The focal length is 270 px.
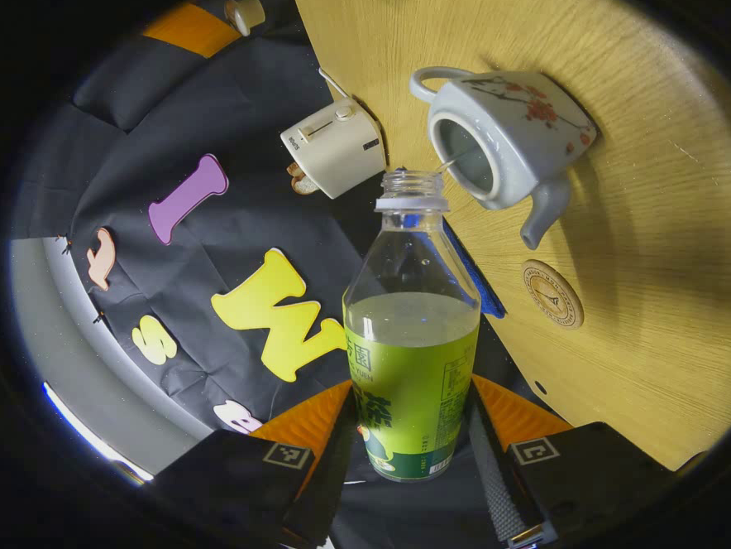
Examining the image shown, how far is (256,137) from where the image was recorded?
0.559 meters

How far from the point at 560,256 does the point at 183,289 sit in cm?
89.7

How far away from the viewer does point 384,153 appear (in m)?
0.426

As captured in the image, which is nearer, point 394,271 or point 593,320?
point 394,271

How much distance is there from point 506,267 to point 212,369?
2.997 ft

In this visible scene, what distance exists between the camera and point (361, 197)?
0.610 meters

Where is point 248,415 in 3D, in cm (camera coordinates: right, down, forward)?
(-45.3, 57.2, 77.3)

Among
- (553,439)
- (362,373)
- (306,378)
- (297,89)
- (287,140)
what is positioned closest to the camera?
(553,439)

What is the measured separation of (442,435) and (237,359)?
0.779m

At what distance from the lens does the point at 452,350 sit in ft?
0.297

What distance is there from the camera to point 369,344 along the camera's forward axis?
95mm

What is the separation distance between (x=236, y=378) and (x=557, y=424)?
89.5 cm

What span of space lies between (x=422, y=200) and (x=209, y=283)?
0.738 meters

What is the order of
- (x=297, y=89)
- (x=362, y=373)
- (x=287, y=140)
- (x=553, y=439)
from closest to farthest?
(x=553, y=439) → (x=362, y=373) → (x=287, y=140) → (x=297, y=89)

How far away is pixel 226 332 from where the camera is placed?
693mm

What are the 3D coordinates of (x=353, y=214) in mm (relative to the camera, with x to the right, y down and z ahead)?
(-31, -159, 613)

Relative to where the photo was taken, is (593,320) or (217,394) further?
(217,394)

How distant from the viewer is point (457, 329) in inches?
3.56

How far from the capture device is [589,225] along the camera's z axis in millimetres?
134

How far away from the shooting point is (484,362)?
25.09 inches

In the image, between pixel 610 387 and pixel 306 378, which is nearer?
pixel 610 387

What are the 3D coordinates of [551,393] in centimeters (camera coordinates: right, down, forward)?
(43.5, 33.6, 45.9)

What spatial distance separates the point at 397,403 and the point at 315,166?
1.274 ft
